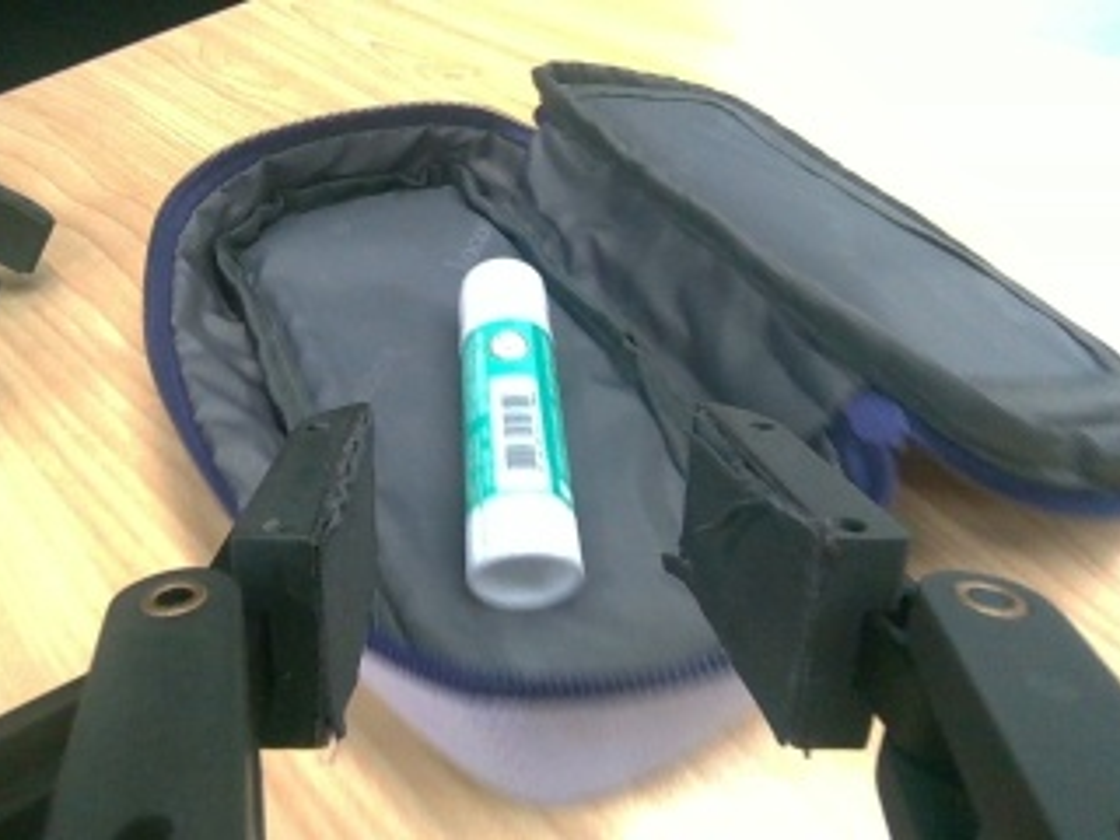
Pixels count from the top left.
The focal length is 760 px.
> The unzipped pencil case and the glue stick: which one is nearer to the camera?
glue stick
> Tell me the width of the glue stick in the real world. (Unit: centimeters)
2.3
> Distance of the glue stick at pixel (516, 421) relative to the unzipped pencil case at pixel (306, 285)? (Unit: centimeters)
10.4
